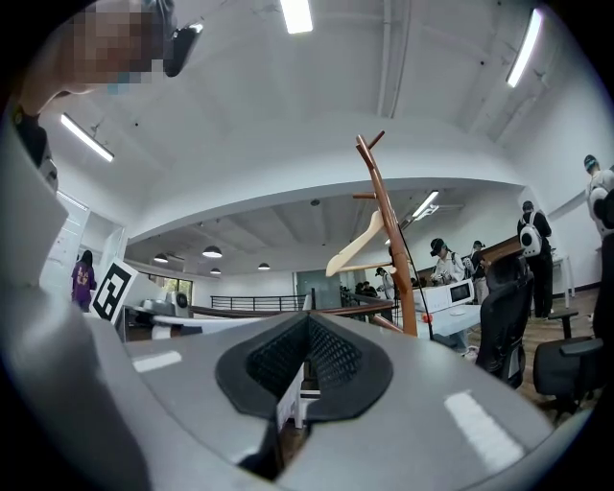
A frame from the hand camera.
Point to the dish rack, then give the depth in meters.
dish rack not found
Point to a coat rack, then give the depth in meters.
(397, 279), 0.3 meters
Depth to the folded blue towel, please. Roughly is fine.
not visible
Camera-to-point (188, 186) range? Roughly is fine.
around 1.9 meters
